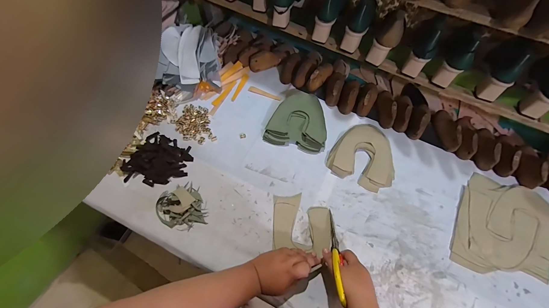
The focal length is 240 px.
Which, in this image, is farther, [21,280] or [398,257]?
[21,280]

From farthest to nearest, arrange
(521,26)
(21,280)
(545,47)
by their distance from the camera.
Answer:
(21,280)
(545,47)
(521,26)

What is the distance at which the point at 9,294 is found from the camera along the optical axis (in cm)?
110.1

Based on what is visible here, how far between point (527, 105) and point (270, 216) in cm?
71.9

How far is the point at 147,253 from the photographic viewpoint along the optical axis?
1.261 metres

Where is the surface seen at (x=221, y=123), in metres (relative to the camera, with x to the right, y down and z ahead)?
(-0.162, -0.093, 0.719)

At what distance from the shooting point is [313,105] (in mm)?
708

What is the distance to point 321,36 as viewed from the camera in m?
0.708

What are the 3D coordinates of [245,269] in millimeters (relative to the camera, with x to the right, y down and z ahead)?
(-57, 229, 469)

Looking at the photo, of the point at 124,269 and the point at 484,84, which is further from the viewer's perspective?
the point at 124,269

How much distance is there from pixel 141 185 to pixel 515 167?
97.7cm

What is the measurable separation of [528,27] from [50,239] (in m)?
1.841

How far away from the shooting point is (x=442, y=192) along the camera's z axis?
63.3cm

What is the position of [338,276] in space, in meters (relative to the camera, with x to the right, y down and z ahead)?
(0.119, 0.229, 0.444)

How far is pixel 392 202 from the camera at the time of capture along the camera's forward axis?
617 millimetres

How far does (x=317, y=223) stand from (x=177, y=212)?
0.336 metres

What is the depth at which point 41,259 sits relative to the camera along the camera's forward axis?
1.152m

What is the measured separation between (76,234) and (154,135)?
0.969 meters

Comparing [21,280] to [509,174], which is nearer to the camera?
[509,174]

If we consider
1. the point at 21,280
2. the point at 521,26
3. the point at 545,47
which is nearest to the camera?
the point at 521,26

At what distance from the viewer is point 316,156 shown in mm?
669

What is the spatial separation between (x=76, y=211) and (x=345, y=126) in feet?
4.297

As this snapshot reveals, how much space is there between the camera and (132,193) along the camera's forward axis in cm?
61.3
